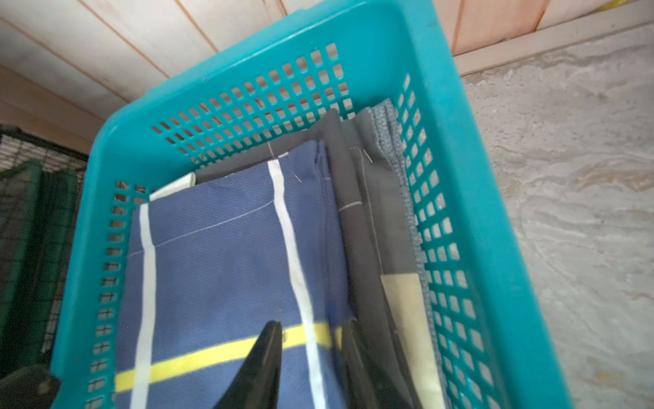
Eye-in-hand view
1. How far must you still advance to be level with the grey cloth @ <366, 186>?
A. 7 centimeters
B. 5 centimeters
A
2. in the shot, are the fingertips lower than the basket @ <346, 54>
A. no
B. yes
B
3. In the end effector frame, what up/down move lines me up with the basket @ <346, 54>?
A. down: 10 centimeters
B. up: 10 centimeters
B
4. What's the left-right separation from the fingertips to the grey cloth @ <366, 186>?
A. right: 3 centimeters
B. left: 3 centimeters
A
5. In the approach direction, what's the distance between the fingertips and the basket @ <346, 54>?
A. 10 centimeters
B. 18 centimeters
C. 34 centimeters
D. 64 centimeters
A
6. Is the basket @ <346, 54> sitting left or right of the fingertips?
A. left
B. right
B
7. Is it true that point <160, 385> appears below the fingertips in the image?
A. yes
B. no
A
